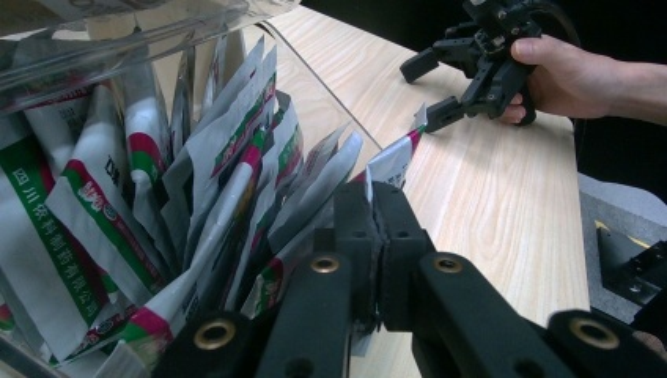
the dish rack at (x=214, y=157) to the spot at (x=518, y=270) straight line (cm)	Dish rack not found.
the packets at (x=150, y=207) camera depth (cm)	9
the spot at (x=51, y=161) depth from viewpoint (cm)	9
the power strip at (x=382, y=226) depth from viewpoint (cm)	Not in the image.
